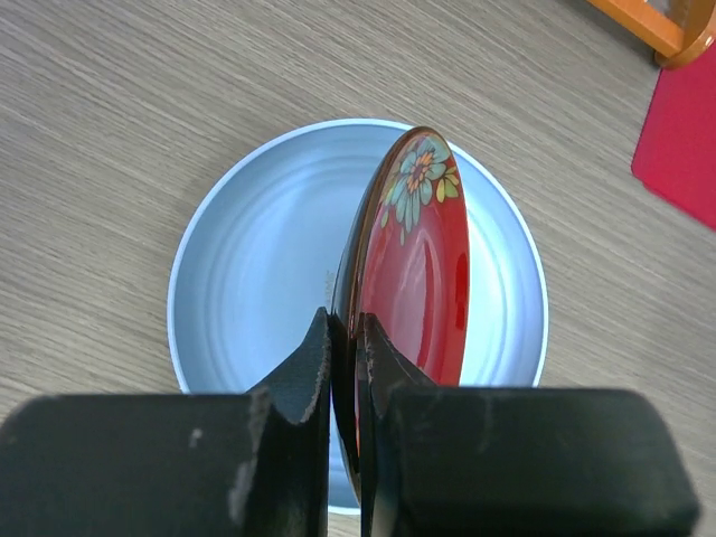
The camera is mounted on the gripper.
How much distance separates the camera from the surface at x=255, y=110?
About 9.5 in
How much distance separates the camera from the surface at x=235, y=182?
About 8.1 in
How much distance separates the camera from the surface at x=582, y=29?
About 12.3 in
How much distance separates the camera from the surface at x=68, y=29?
About 8.7 in
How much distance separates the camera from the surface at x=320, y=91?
About 10.0 in
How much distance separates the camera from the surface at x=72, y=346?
About 8.1 in
